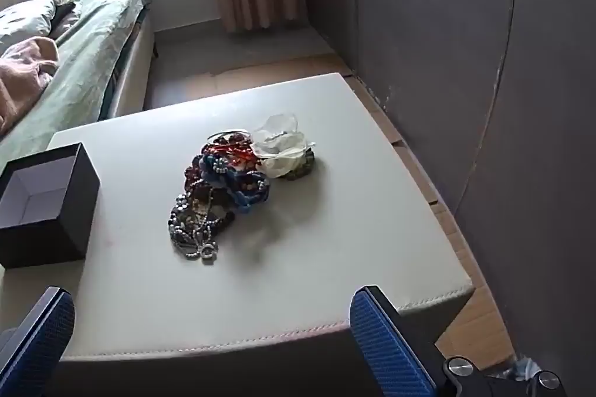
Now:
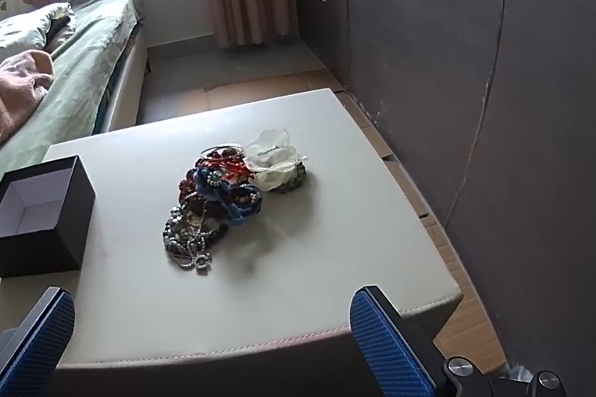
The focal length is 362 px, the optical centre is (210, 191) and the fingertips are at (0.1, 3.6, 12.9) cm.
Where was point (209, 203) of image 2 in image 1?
[215, 191]
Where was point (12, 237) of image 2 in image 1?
[15, 227]
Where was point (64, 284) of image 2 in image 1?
[66, 278]
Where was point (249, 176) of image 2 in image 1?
[256, 163]
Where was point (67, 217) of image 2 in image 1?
[70, 206]
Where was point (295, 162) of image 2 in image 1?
[304, 148]
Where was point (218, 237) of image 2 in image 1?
[224, 225]
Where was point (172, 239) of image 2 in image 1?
[178, 228]
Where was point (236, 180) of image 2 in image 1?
[243, 167]
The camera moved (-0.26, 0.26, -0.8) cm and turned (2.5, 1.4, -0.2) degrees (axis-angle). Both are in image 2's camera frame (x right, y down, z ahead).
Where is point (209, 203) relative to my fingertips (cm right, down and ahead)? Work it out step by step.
Match in image 1: (215, 191)
Lens distortion: small
With the camera's turn undone = (215, 191) rotated by (-2.5, -1.4, 0.2) degrees = (206, 207)
Parallax in y = 207 - 203 = 4 px, too small to triangulate
Depth ≈ 34.2 cm
Right of the camera = (x - centre x) * depth / focal length = (209 - 210) * 34.2 / 362 = -0.1 cm
Down from the camera = (y - centre y) * depth / focal length = (203 - 191) * 34.2 / 362 = 1.1 cm
From the fingertips = (right, down, depth) - fingertips = (-0.1, 1.1, 34.2) - (0.1, 3.6, 12.9) = (-0.2, -2.5, 21.3) cm
Would the fingertips close on that exact spot? no
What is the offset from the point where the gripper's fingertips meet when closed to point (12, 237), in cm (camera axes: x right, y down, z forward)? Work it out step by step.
Match in image 1: (15, 227)
Lens distortion: too large to triangulate
Depth ≈ 29.5 cm
Right of the camera ≈ -18.2 cm
Down from the camera ≈ 4.2 cm
From the fingertips = (right, down, depth) - fingertips = (-18.2, 4.2, 29.5) - (0.1, 3.6, 12.9) = (-18.3, 0.6, 16.6) cm
Would the fingertips close on that exact spot? no
